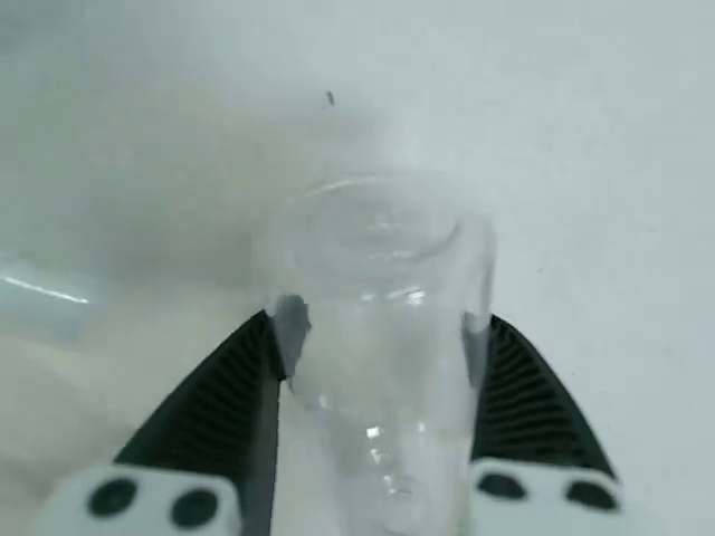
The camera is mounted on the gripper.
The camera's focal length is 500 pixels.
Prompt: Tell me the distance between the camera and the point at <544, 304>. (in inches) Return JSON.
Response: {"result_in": 5.6}

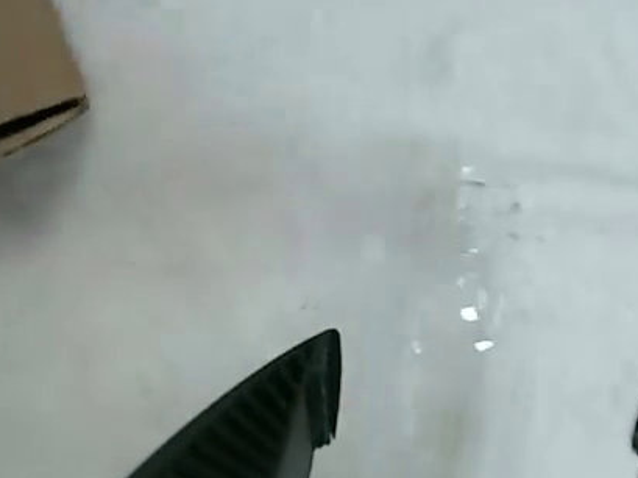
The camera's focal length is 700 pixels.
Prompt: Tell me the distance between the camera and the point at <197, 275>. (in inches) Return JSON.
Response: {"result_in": 7.5}

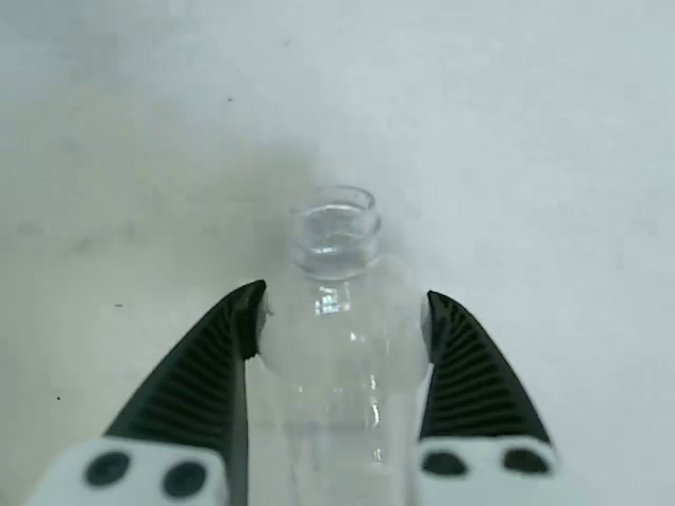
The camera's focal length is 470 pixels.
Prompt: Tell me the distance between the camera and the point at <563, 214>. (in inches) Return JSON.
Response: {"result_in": 5.2}

